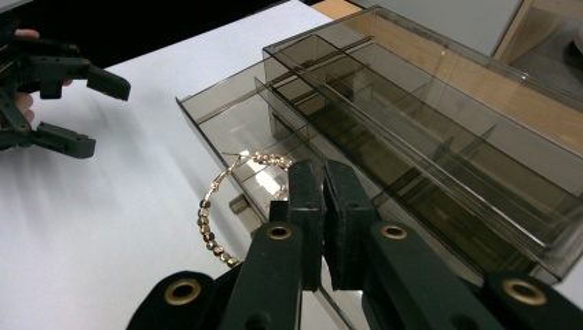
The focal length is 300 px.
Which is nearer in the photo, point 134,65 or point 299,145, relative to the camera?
point 299,145

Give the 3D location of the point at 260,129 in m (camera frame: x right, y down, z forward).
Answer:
(-0.034, -0.039, 0.339)

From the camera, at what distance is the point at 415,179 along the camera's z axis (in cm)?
17.9

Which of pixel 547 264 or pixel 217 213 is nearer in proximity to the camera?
pixel 547 264

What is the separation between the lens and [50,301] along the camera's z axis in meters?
0.23

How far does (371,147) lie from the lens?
0.630 ft

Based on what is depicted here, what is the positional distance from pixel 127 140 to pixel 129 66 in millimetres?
154

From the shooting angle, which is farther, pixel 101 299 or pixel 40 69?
pixel 40 69

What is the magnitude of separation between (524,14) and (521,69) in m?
0.37

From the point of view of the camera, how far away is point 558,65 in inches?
53.98

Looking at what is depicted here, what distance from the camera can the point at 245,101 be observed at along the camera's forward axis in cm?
26.4

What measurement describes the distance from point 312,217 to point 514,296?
0.04 metres

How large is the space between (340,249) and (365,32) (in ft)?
0.92

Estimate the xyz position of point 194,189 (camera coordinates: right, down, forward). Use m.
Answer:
(-0.094, 0.024, 0.290)

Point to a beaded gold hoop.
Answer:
(217, 206)

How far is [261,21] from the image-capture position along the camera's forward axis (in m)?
0.50

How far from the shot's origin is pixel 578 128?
0.21m

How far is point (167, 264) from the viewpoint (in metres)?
0.24
